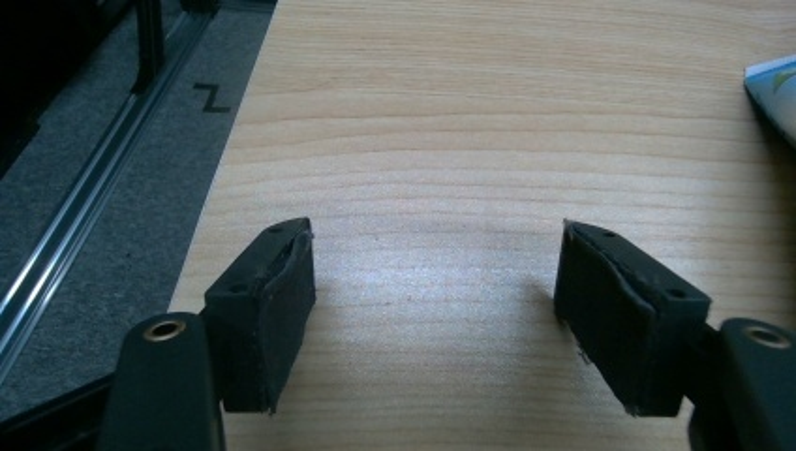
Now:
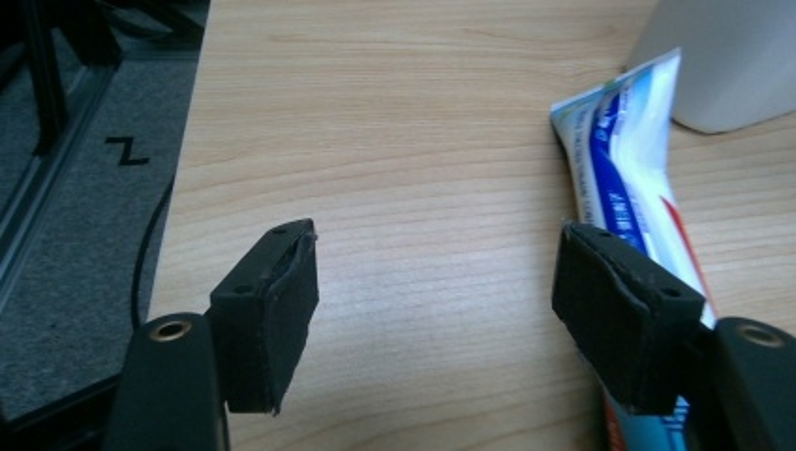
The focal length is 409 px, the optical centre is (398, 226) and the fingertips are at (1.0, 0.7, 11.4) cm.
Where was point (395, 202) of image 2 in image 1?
[516, 171]
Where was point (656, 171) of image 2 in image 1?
out of view
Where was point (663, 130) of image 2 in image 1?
out of view
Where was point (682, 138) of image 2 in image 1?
out of view
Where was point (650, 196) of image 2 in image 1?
out of view
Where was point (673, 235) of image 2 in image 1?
out of view
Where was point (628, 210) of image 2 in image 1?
out of view
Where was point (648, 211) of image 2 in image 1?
out of view
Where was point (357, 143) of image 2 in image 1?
[471, 89]
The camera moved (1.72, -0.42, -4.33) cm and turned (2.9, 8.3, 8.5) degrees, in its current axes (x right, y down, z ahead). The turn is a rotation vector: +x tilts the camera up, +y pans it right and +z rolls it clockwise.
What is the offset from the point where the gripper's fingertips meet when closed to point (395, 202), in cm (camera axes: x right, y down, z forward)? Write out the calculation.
Same point in image 1: (516, 171)
Lens distortion: small
Corrected for the turn = (516, 171) rotated by (-2.9, -8.3, -8.5) degrees = (446, 181)
Parallax in x = 446 - 395 = 51 px
Pixels from centre = 446 - 398 = 48 px
Depth = (focal length * move right - pixels from centre * move ahead) / parallax = (409 * 1.72 - 48 * (-4.33)) / 51 = (703.48 - (-207.84)) / 51 = 911.32 / 51 = 17.9 cm
Right of the camera = (x - centre x) * depth / focal length = (395 - 398) * 17.9 / 409 = -0.1 cm
Down from the camera = (y - centre y) * depth / focal length = (202 - 226) * 17.9 / 409 = -1.1 cm
From the fingertips = (right, down, depth) - fingertips = (-0.1, -1.1, 17.9) - (1.0, 0.7, 11.4) = (-1.1, -1.8, 6.5) cm
Between the fingers? no
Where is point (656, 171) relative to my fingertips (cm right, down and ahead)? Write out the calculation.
Same point in image 1: out of view, so can't triangulate
Depth by eye ~ 16.8 cm
Right of the camera = (x - centre x) * depth / focal length = (656 - 398) * 16.8 / 409 = 10.6 cm
Down from the camera = (y - centre y) * depth / focal length = (171 - 226) * 16.8 / 409 = -2.3 cm
From the fingertips = (right, down, depth) - fingertips = (10.6, -2.3, 16.8) - (1.0, 0.7, 11.4) = (9.6, -3.0, 5.4) cm
Between the fingers? no
